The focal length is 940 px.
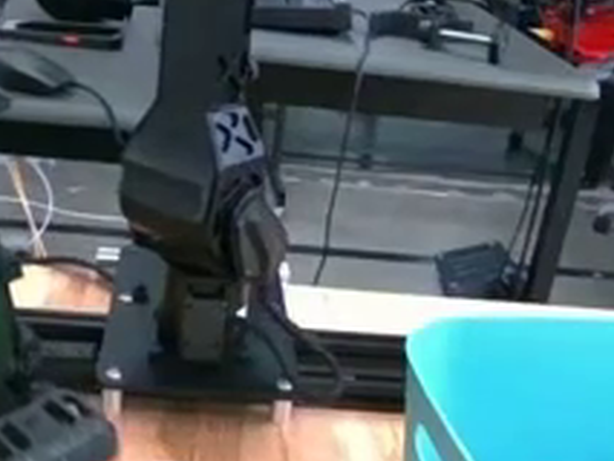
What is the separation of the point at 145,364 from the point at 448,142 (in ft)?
10.577

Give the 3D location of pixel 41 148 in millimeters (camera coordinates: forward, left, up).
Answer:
(955, 270, 82)

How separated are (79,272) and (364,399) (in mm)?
261

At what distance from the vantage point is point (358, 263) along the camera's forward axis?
2.949 metres

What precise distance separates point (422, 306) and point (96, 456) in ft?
1.382

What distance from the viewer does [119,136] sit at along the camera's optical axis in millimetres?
925

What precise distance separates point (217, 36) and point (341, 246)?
2.566 meters

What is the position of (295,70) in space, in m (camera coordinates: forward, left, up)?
(0.944, 0.012, 0.155)

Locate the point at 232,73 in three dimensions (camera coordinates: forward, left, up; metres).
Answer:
(0.522, 0.041, 0.085)

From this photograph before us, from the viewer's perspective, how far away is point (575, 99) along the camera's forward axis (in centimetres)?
99.5

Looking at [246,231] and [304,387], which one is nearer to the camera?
[246,231]

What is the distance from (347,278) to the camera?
2849 millimetres

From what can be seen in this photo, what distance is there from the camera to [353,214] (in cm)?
336.0

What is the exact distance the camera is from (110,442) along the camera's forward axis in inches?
15.26

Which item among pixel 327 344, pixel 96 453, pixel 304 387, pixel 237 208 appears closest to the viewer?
pixel 96 453

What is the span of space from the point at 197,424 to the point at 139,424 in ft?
0.116

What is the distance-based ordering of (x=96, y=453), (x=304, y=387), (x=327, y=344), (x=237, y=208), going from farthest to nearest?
(x=327, y=344) → (x=304, y=387) → (x=237, y=208) → (x=96, y=453)

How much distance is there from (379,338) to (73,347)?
0.216 meters

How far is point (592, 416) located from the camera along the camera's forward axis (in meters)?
0.523

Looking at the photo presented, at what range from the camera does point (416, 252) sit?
3095 millimetres

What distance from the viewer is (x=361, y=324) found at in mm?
720

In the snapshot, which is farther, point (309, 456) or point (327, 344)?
point (327, 344)
